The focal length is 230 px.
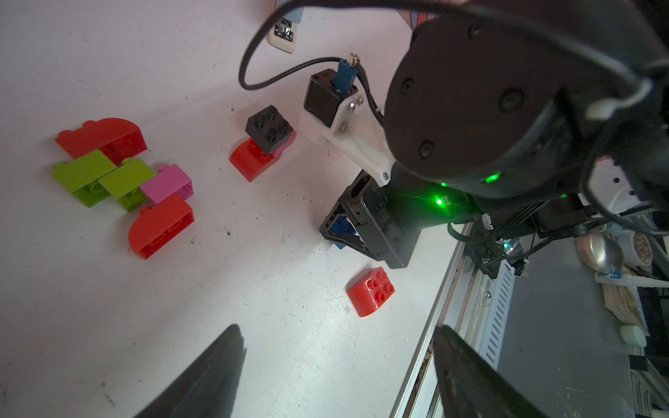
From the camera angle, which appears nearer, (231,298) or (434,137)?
(434,137)

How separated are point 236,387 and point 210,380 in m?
0.024

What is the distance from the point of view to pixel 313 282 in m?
0.255

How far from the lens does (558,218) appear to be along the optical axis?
0.327 metres

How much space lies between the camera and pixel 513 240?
0.440 metres

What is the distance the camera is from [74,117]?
0.204 metres

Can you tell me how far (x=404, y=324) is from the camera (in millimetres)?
291

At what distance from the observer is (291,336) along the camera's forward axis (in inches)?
8.97

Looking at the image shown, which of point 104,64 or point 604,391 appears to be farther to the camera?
point 604,391

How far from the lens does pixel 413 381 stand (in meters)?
0.272

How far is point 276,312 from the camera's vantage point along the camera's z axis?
0.229 metres

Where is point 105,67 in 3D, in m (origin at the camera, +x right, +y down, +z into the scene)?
(-0.225, -0.127, 0.228)

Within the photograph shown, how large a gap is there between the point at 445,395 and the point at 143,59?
1.183 ft

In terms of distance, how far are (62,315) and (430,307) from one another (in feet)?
1.185

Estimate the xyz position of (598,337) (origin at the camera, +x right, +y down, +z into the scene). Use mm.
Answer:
(552, 258, 487)

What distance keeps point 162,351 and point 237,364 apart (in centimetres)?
14.0

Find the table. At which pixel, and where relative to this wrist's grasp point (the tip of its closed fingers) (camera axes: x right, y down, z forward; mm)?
(108, 326), offset (-168, 33, 78)

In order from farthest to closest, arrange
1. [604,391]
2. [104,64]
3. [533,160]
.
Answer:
[604,391] > [104,64] > [533,160]

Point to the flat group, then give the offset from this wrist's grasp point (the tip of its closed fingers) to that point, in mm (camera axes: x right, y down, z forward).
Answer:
(123, 177), offset (-163, -71, 85)
